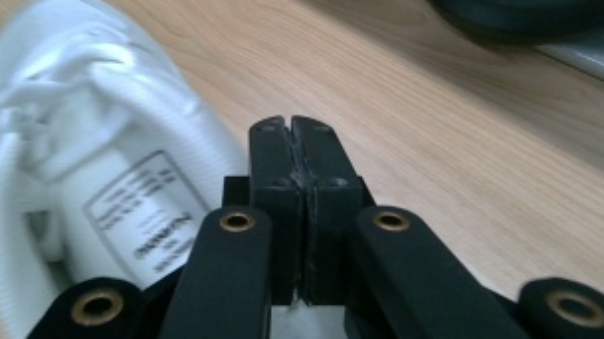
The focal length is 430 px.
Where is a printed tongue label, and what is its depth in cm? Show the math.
Pixel: (147, 211)
Edges: (110, 248), (193, 188)
Span in the image = √((193 − 110)² + (248 − 188)²) = 102 px
Actual span ≈ 3.0 cm
Depth = focal length × actual span / span in the image = 430 × 3.0 / 102 = 12.6 cm
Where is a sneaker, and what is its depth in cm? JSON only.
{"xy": [100, 153], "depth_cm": 13.8}
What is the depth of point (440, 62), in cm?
21.7
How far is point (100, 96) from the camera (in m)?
0.14
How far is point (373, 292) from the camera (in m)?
0.07
